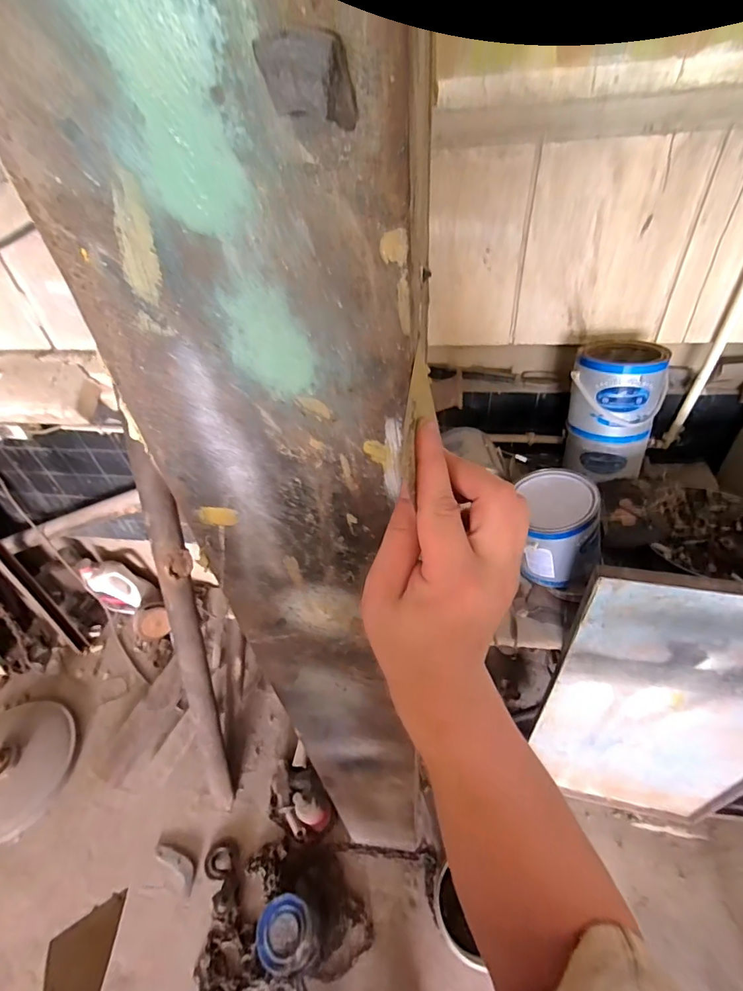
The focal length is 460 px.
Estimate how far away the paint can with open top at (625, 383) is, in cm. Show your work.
Edge pixels: (571, 388), (668, 387)
Physical size ~ 19.2 cm
Size in the image = sqrt((668 - 571)**2 + (388 - 387)**2) = 97 px
Depth = focal length * physical size / size in the image = 460 * 19.2 / 97 = 91.1 cm
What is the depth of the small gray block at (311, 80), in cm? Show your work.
Edge pixels: (253, 42), (353, 129)
Physical size ~ 4.6 cm
Size in the image = sqrt((353 - 253)**2 + (129 - 42)**2) = 133 px
Depth = focal length * physical size / size in the image = 460 * 4.6 / 133 = 15.9 cm
